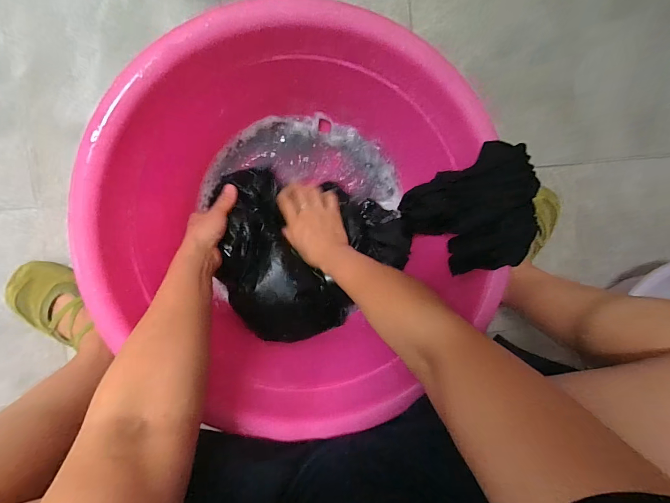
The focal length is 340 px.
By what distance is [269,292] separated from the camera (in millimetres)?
479

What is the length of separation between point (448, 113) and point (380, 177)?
180 millimetres

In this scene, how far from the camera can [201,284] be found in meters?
0.398

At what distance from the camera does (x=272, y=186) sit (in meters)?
0.530

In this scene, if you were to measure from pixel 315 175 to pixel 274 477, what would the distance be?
0.414 metres

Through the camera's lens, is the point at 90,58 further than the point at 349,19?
Yes

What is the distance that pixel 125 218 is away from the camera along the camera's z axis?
1.221 feet

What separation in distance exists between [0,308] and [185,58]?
1.594 feet

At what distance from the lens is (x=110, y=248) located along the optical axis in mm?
355

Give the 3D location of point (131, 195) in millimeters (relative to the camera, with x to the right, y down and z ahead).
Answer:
(-224, -61, 373)

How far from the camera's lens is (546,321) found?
453 mm

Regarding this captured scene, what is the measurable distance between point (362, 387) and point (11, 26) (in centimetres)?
69.6

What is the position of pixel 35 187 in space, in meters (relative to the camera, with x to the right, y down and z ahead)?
(-0.441, -0.094, 0.501)

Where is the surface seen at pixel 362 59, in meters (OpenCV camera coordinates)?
(0.032, -0.217, 0.384)

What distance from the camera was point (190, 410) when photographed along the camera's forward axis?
293 mm

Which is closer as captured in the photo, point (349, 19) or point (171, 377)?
point (171, 377)

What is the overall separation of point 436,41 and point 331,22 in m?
0.313

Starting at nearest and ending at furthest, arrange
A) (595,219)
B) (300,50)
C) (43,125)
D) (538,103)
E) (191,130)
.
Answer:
(300,50), (191,130), (43,125), (538,103), (595,219)

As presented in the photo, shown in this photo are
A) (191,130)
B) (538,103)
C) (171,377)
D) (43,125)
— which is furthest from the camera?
(538,103)

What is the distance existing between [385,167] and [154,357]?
422mm

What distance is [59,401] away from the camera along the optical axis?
347 millimetres

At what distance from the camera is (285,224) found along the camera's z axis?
19.87 inches

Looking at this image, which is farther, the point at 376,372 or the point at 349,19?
the point at 376,372
